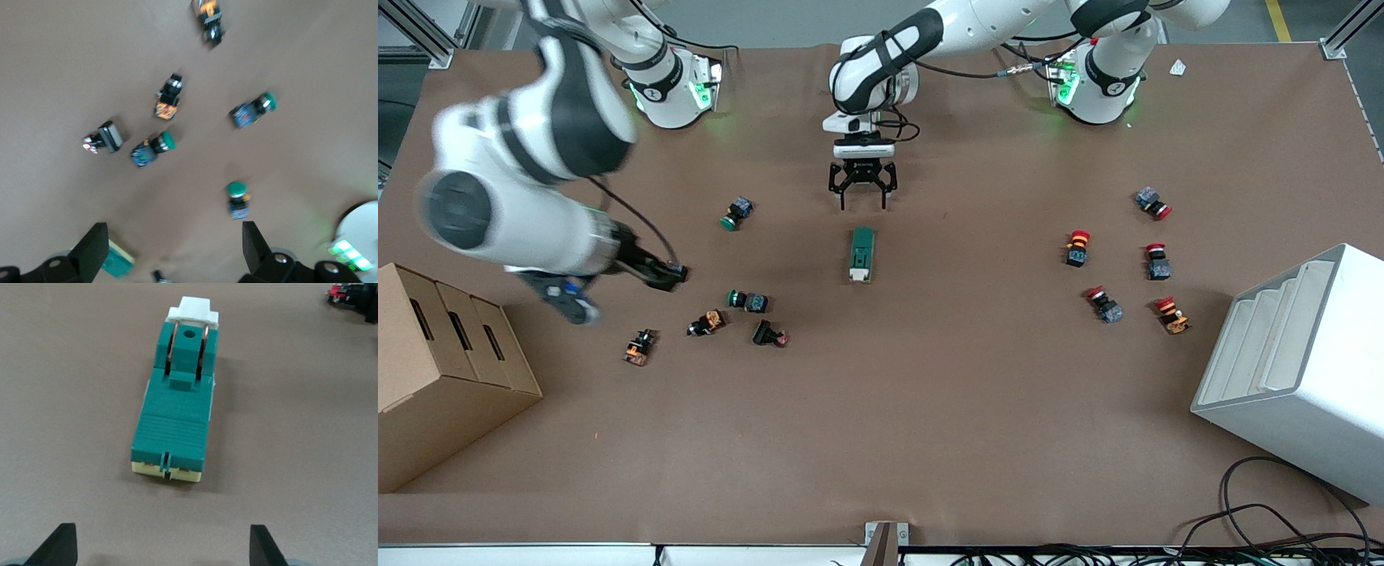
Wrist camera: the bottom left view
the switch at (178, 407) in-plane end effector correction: 0.8 centimeters right / 7.4 centimeters up
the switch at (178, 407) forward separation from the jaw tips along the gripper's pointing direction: 3.1 centimeters
